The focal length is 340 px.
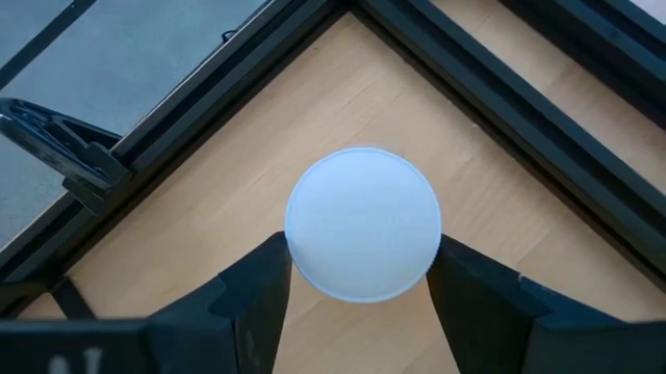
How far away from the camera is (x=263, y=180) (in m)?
0.172

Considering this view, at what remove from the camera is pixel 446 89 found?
0.158m

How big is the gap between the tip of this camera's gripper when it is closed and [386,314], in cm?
6.3

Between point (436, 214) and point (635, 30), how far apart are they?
0.420 feet

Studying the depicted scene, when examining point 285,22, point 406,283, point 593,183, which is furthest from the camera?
point 285,22

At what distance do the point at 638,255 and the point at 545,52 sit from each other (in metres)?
0.098

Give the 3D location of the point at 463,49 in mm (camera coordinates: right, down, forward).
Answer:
(57, -58, 145)

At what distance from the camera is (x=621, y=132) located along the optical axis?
151 millimetres

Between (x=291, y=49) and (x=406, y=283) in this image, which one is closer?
(x=406, y=283)

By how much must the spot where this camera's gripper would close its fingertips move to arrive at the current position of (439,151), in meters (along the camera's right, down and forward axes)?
(0.041, -0.035, 0.052)

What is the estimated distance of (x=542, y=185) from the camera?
0.153m

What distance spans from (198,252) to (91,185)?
58mm

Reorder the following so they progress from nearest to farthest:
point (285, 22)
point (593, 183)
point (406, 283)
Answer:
point (406, 283) → point (593, 183) → point (285, 22)

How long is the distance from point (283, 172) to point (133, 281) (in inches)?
3.79

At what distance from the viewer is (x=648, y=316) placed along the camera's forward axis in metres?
0.140

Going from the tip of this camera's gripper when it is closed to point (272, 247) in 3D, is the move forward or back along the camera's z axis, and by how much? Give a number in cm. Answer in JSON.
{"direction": "back", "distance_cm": 2.0}

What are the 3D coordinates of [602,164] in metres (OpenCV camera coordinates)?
(0.107, -0.008, 0.132)

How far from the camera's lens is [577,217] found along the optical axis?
0.488 ft

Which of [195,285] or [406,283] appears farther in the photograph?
[195,285]

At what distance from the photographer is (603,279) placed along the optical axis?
14.4cm

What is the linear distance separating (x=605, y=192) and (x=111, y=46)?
1043mm

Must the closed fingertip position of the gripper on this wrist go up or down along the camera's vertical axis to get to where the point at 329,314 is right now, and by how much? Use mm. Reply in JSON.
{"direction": "down", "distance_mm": 42}

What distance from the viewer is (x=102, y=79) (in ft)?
2.770

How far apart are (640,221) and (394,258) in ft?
0.357

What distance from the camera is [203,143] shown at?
179mm

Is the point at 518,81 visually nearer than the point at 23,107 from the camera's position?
Yes

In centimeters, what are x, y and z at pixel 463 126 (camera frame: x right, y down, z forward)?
(6.3, -2.8, 16.1)
